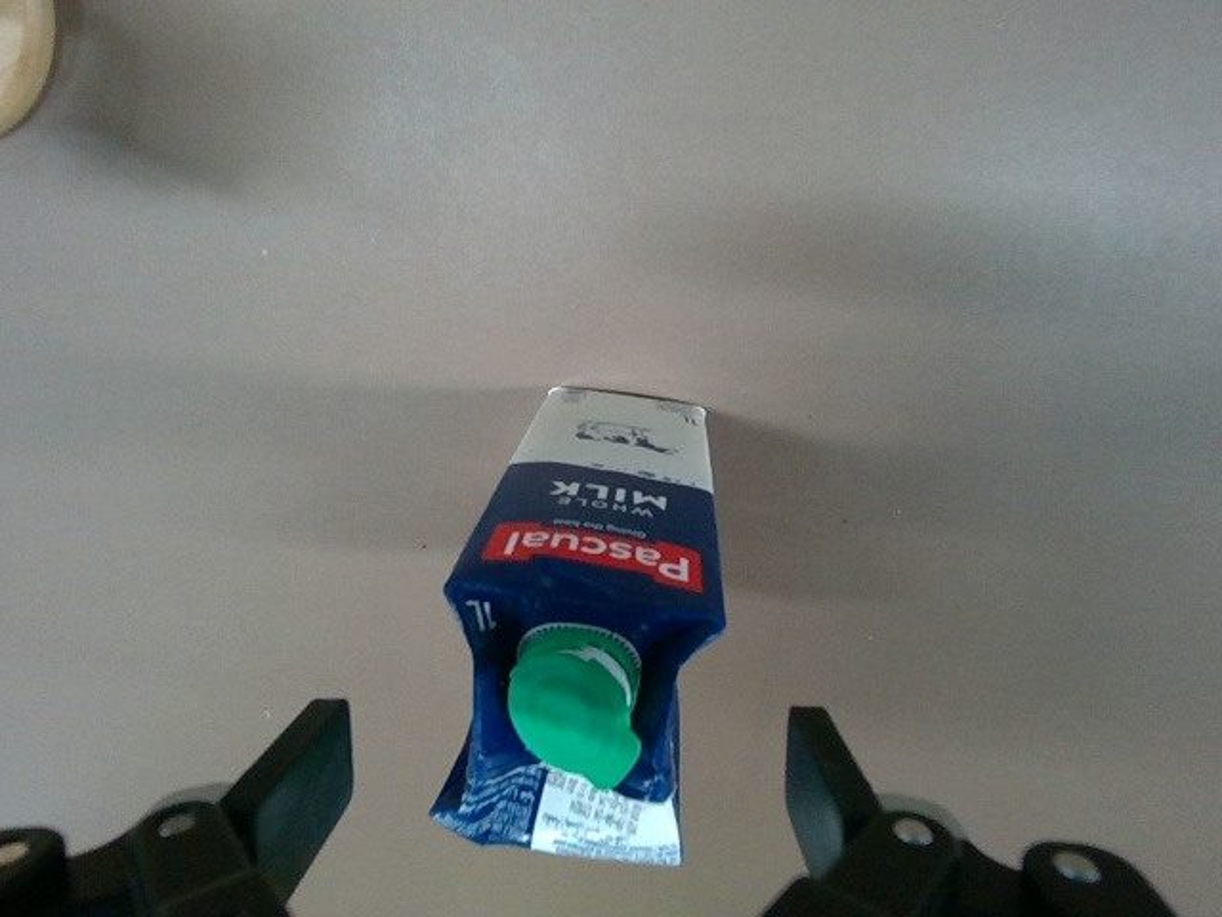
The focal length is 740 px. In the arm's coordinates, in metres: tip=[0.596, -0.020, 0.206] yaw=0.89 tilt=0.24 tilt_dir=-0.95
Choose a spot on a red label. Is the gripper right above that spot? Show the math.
Red label: at (673, 564)
Where the gripper would land: (571, 740)
Offset right in the image ≈ 0.024 m
Offset up in the image ≈ 0.025 m
Image right, in the arm's axes = (cos(yaw), sin(yaw)) = (cos(0.89), sin(0.89)) = (0.629, 0.777)
Image up, in the arm's axes = (-sin(yaw), cos(yaw)) = (-0.777, 0.629)
Move = offset right * image right + offset up * image up = 0.024 * (0.629, 0.777) + 0.025 * (-0.777, 0.629) = (-0.004, 0.034) m
Goal = tip + move = (0.596, -0.020) + (-0.004, 0.034) = (0.592, 0.014) m
Length of the move = sqrt((-0.004)^2 + 0.034^2) = 0.034 m
Lined up (within 0.02 m)? 0.034 >= 0.02, so no
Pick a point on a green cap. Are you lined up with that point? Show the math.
Green cap: at (575, 679)
Where the gripper would land: (571, 740)
Offset right in the image ≈ 0.001 m
Offset up in the image ≈ 0.014 m
Image right, in the arm's axes = (cos(yaw), sin(yaw)) = (cos(0.89), sin(0.89)) = (0.629, 0.777)
Image up, in the arm's axes = (-sin(yaw), cos(yaw)) = (-0.777, 0.629)
Move = offset right * image right + offset up * image up = 0.001 * (0.629, 0.777) + 0.014 * (-0.777, 0.629) = (-0.010, 0.010) m
Goal = tip + move = (0.596, -0.020) + (-0.010, 0.010) = (0.586, -0.010) m
Length of the move = sqrt((-0.010)^2 + 0.010^2) = 0.014 m
Lined up (within 0.02 m)? 0.014 < 0.02, so yes
